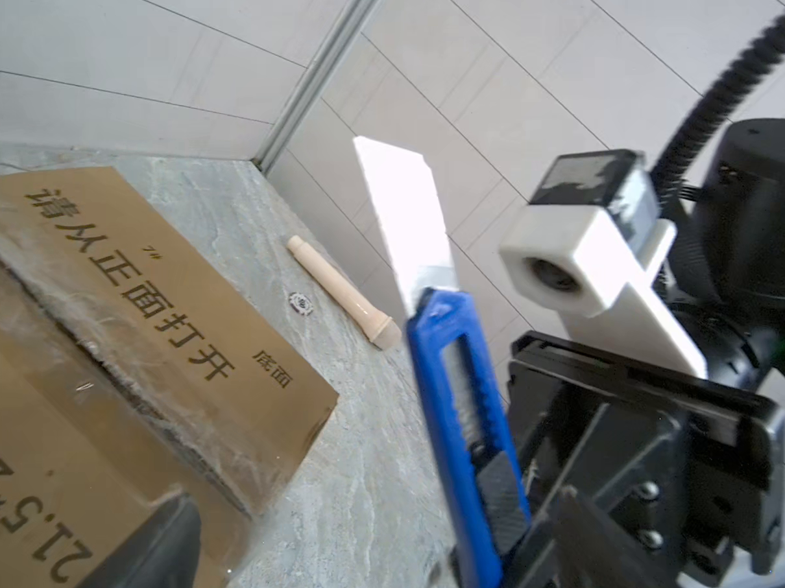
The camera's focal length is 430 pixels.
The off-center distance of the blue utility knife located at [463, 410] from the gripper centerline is 2.7 centimeters right.
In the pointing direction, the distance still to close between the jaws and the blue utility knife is 3.5 centimeters.
